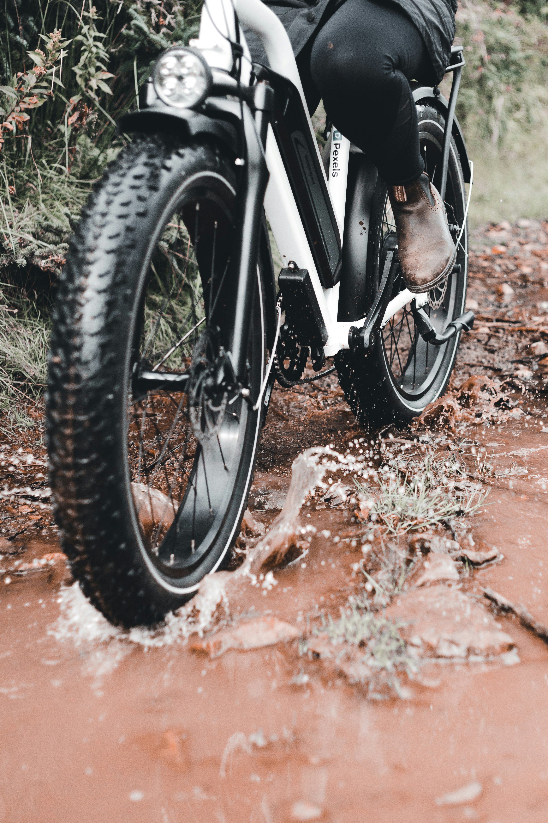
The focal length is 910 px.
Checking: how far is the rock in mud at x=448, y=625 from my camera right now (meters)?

1.32 m

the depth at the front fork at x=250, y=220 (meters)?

1.37 m

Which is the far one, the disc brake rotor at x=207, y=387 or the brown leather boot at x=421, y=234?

The brown leather boot

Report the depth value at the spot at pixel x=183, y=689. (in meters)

1.27 m

